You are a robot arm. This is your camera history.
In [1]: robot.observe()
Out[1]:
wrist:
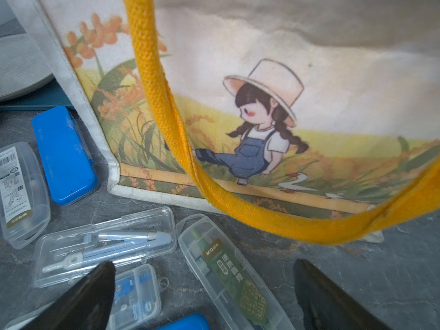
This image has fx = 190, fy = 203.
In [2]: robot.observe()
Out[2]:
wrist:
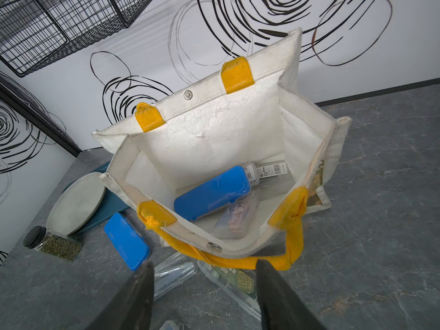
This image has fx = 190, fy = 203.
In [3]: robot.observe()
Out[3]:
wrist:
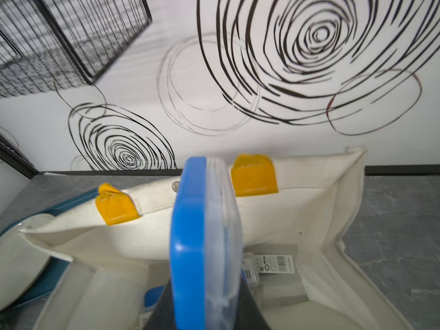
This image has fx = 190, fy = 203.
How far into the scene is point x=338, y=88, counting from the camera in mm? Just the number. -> 318
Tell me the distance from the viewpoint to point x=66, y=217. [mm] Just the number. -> 176
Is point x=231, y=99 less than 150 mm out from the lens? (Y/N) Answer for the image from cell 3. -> N.
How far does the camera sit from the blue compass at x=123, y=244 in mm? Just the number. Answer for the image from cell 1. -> 184
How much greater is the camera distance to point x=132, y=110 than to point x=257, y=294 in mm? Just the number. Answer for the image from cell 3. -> 133
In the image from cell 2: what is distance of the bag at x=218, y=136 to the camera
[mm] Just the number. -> 298
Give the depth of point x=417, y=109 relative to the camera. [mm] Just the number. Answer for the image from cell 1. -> 109
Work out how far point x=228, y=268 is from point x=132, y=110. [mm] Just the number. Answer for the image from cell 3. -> 434
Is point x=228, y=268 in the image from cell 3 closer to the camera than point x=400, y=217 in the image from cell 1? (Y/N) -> Y.
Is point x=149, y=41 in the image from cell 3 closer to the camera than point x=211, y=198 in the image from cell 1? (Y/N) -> N.
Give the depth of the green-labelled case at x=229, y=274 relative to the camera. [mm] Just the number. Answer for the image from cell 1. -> 172
